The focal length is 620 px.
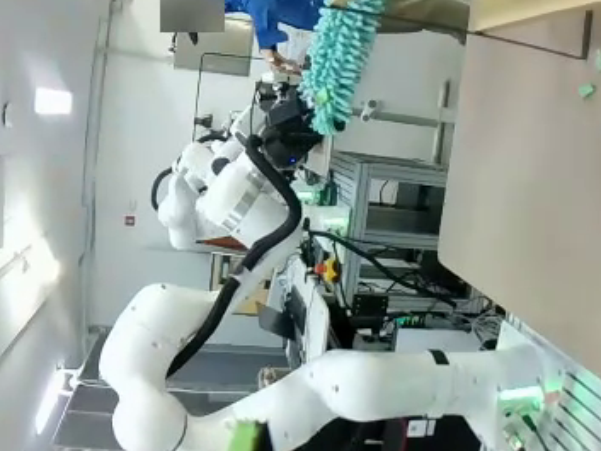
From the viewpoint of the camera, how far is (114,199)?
579.4 centimetres

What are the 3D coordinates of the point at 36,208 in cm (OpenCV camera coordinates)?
(-192.2, -13.4, 423.5)

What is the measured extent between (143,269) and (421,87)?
145.17 inches

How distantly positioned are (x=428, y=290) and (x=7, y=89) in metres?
2.75

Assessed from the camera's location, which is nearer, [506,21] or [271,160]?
[506,21]

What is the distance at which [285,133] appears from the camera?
949 mm

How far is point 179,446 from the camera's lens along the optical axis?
0.90 meters

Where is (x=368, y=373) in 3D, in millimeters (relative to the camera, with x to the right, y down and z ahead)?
(96, 213, 869)

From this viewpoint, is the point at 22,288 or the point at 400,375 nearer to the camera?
the point at 400,375

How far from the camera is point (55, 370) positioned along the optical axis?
4.88 metres

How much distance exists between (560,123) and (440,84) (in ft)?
8.30

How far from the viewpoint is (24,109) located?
149.20 inches

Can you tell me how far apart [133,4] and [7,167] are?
2.58 meters

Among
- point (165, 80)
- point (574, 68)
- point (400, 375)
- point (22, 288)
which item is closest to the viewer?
point (574, 68)

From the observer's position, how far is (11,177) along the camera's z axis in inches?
144.88

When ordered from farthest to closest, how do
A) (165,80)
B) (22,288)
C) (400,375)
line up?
(165,80), (22,288), (400,375)

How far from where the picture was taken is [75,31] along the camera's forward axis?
15.439 ft

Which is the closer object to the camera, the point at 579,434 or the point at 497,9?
the point at 497,9

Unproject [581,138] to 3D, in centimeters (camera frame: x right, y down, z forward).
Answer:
(34.4, -11.0, 70.4)

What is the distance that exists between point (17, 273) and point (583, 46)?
3.93 meters

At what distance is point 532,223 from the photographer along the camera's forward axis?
81.7 cm

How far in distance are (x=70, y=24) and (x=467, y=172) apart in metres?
4.36

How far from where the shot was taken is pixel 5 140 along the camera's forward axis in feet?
11.52
